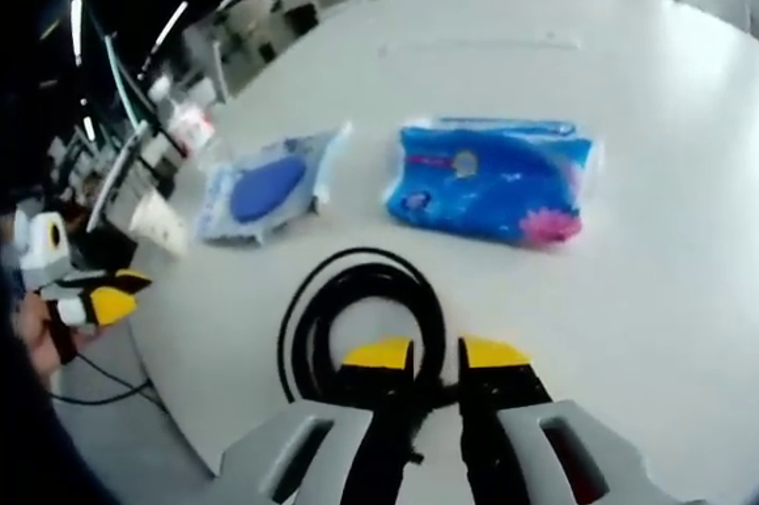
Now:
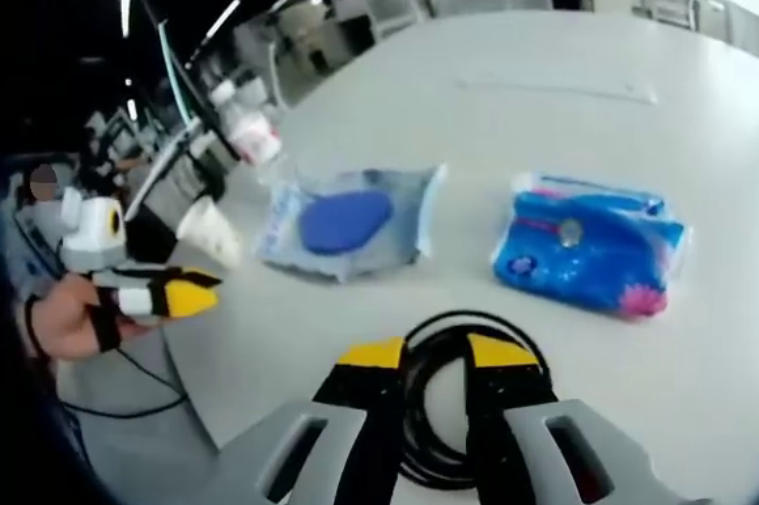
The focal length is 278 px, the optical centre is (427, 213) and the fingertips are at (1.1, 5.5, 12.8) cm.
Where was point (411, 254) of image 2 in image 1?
[310, 202]
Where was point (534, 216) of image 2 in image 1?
[426, 152]
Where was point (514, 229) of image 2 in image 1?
[409, 169]
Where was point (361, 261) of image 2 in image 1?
[275, 218]
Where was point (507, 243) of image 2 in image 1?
[402, 183]
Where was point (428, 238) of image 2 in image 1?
[326, 186]
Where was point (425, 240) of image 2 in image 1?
[322, 187]
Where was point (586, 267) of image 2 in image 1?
[484, 196]
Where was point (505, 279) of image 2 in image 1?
[400, 216]
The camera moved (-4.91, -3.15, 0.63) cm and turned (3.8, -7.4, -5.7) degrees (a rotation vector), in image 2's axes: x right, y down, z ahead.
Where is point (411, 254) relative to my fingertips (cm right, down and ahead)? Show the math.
Same point in image 1: (310, 202)
Lens distortion: too large to triangulate
Depth by eye ≈ 20.6 cm
Right of the camera = (x - centre x) * depth / focal length = (411 - 427) * 20.6 / 278 = -1.2 cm
Down from the camera = (y - centre y) * depth / focal length = (254 - 213) * 20.6 / 278 = 3.0 cm
From the fingertips = (right, down, depth) - fingertips = (-1.2, 3.0, 20.6) - (1.1, 5.5, 12.8) = (-2.3, -2.5, 7.8) cm
Between the fingers? no
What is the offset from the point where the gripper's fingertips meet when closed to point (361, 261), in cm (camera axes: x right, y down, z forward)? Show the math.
Same point in image 1: (275, 218)
Lens distortion: too large to triangulate
Depth by eye ≈ 22.6 cm
Right of the camera ≈ -5.5 cm
Down from the camera ≈ 4.0 cm
From the fingertips = (right, down, depth) - fingertips = (-5.5, 4.0, 22.6) - (1.1, 5.5, 12.8) = (-6.6, -1.5, 9.8) cm
Between the fingers? no
